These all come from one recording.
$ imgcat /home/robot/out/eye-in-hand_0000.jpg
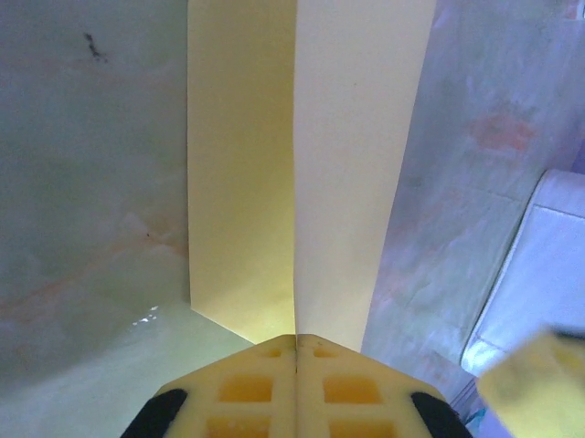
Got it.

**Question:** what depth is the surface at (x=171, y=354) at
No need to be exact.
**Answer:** 0.10 metres

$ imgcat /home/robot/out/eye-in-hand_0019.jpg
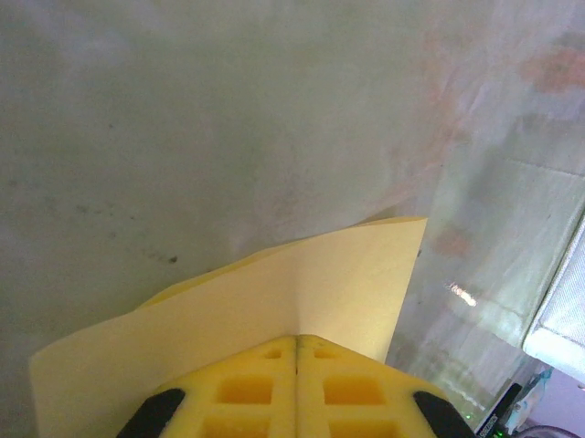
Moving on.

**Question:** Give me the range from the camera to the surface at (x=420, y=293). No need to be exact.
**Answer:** 0.14 metres

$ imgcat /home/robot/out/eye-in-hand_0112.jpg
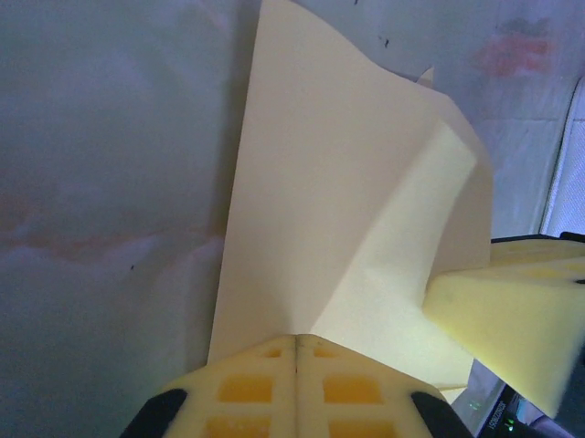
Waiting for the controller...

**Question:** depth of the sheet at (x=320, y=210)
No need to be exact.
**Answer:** 0.09 metres

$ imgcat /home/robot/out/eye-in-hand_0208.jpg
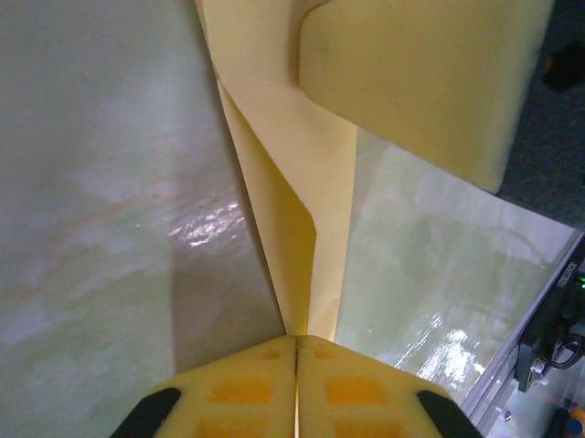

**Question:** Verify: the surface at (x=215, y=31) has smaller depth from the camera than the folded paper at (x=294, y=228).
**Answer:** yes

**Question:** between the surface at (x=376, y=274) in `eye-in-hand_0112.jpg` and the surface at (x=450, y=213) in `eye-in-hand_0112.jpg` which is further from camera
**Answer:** the surface at (x=450, y=213) in `eye-in-hand_0112.jpg`

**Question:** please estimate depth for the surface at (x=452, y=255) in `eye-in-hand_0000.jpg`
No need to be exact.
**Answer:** 0.25 metres

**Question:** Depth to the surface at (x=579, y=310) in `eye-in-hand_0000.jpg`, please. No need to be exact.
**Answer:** 0.34 metres

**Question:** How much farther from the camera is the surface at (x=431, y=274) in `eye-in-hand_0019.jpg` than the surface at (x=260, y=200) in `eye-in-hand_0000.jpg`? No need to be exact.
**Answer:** 0.05 metres

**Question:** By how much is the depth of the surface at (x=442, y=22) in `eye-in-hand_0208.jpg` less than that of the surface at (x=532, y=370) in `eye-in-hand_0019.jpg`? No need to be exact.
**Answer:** 0.49 metres

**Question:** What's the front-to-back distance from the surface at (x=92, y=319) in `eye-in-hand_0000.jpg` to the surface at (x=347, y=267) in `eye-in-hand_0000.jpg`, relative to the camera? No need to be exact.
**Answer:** 0.07 metres

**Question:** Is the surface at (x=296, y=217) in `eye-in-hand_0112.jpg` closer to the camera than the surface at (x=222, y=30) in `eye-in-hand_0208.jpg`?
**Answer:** no

